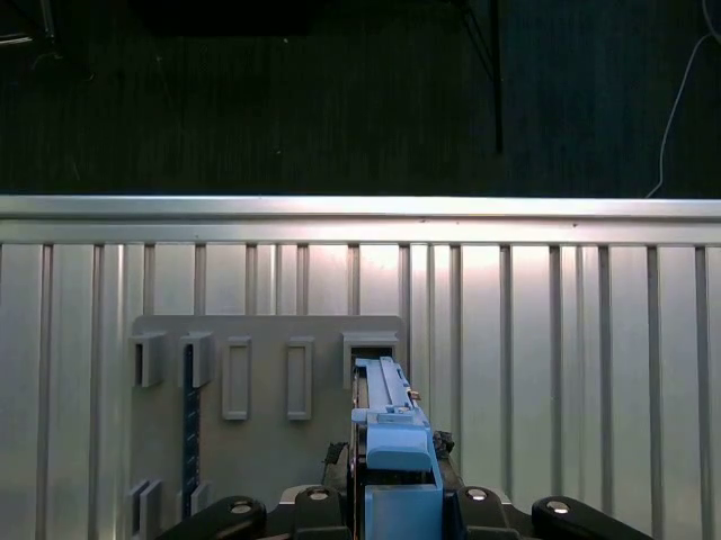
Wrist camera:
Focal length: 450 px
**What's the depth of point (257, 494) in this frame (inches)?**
About 13.1 in.

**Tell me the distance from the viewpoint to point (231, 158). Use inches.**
About 45.7 in.

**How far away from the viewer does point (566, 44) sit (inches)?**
About 47.6 in.

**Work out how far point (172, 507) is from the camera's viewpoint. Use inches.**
About 13.0 in.

